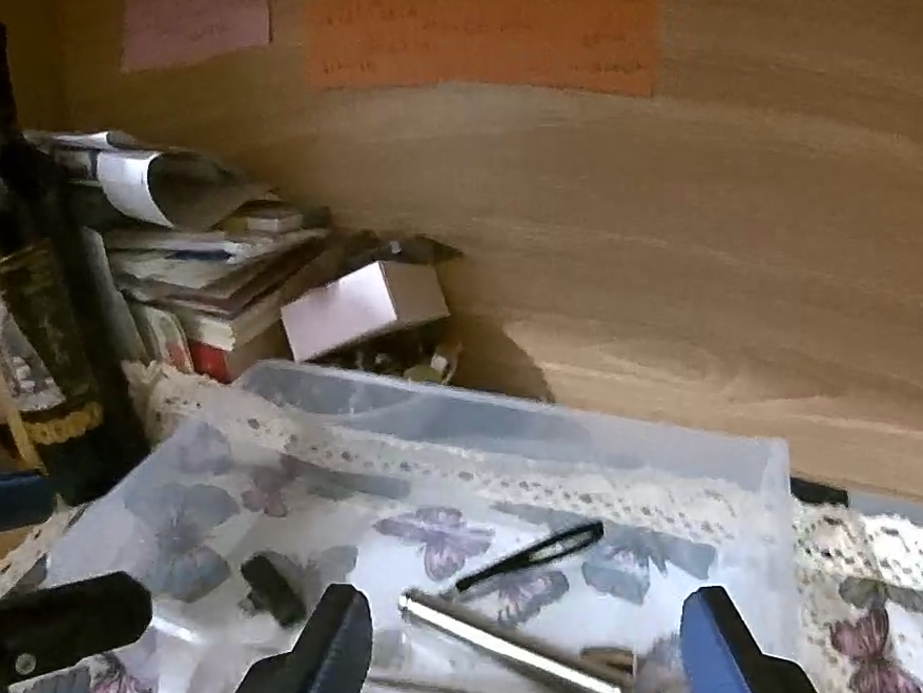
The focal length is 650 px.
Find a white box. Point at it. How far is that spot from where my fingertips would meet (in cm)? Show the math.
Where the fingertips would meet: pixel (529, 621), depth ~ 12.9 cm
White box: pixel (378, 298), depth ~ 33.0 cm
Forward = object depth - fingertip depth = 33.0 - 12.9 = 20.1 cm
Right of the fingertips ~ -7.7 cm
Down from the fingertips ~ -11.2 cm
Distance = sqrt(forward**2 + right**2 + down**2) = sqrt(20.1**2 + (-7.7)**2 + (-11.2)**2) = 24.3 cm
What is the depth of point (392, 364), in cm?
36.3
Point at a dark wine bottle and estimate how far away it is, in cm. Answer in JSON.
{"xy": [22, 246], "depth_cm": 24.9}
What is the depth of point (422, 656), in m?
0.258
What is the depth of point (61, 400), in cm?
29.6
